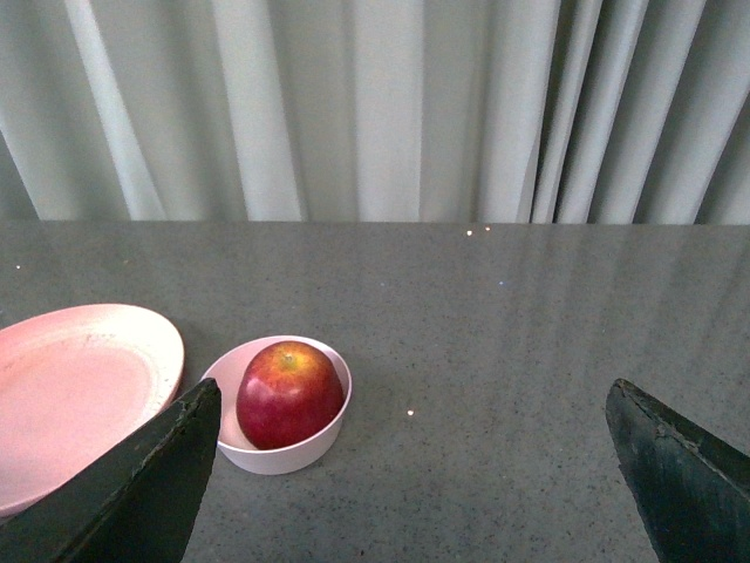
Query: How far ahead along the tool axis is the apple located at [290, 395] from the TCP in cm?
Result: 17.5
Query: I need to line up with the plate located at [89, 372]. How far sideways in cm?
Result: left: 28.4
Query: To grab the apple located at [290, 395], do I steer left or right?
Result: left
Query: Quick one: in the hand's frame, is the apple located at [290, 395] up or down from the tool line, and how far in cm?
Result: down: 16.5
Query: sideways move needed to align with the bowl located at [227, 370] in cm?
Result: left: 13.5
Query: With 60 cm more along my pointing direction, would I still be short of the plate located at [89, 372]?
Result: no
